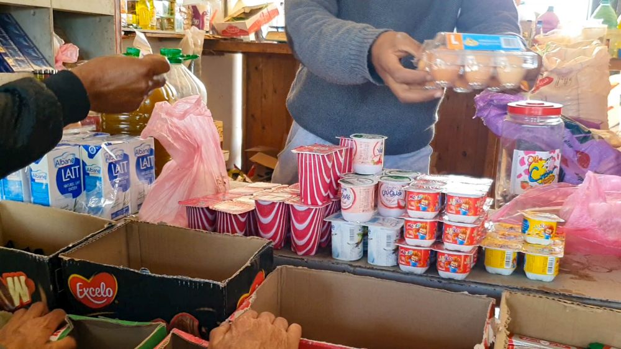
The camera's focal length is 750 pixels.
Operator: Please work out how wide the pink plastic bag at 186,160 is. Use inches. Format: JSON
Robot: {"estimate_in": 7.5}
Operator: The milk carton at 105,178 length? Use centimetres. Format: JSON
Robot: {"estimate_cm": 16.2}
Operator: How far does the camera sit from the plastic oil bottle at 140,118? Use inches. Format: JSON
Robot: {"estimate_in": 73.3}
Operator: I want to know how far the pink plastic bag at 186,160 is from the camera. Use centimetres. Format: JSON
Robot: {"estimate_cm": 162.6}
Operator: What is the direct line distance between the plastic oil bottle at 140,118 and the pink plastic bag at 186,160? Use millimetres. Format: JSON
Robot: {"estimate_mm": 302}
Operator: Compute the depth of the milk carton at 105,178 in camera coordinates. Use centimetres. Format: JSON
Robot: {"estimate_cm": 155.2}
